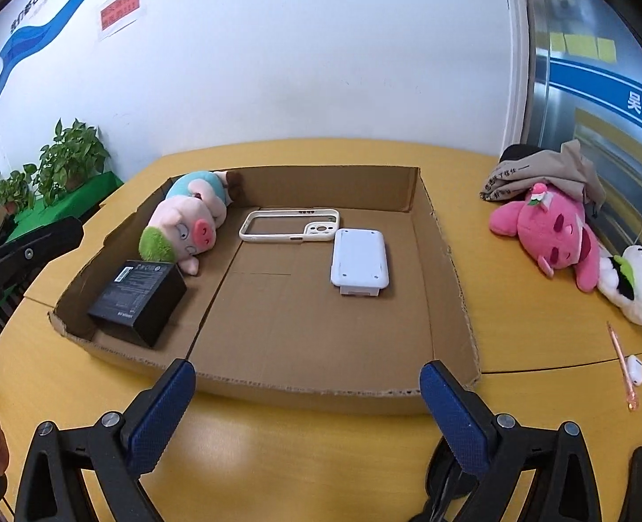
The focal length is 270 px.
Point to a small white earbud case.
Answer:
[635,369]

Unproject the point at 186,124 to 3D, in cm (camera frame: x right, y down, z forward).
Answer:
(-50.0, -53.0, 85.4)

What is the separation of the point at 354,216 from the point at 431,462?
36.0cm

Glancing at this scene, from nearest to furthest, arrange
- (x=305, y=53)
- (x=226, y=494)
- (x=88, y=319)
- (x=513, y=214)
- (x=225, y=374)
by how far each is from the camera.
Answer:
(x=226, y=494)
(x=225, y=374)
(x=88, y=319)
(x=513, y=214)
(x=305, y=53)

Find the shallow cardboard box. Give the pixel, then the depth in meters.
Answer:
(446, 261), 0.245 meters

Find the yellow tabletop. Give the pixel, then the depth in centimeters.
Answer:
(312, 455), 18.3 centimeters

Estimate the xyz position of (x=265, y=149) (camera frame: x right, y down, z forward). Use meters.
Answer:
(-0.171, -0.352, 0.796)

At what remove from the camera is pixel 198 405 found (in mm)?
216

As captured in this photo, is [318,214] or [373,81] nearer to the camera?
[318,214]

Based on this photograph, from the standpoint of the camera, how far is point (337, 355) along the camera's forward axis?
0.254 metres

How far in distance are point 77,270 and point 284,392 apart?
0.531m

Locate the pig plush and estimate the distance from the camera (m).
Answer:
(183, 229), 0.324 m

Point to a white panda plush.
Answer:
(636, 282)

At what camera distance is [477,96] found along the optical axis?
26.32 inches

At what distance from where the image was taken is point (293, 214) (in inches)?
17.26

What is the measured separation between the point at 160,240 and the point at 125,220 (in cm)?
10.2

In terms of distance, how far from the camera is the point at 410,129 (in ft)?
2.628

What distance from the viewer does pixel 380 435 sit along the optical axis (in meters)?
0.194

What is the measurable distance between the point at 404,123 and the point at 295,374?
84.2cm

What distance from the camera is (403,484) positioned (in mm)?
158

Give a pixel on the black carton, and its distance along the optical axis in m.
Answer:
(138,300), 0.250 m

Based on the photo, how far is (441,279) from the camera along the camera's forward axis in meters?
0.257

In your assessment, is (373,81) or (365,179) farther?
(373,81)
